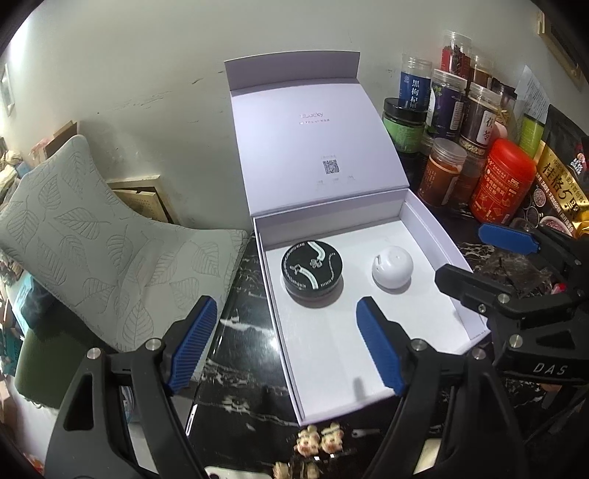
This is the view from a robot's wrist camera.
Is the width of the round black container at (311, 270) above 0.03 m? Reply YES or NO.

YES.

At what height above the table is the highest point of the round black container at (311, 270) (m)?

0.037 m.

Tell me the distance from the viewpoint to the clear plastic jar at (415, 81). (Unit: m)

0.282 m.

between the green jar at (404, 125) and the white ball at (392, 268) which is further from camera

The green jar.

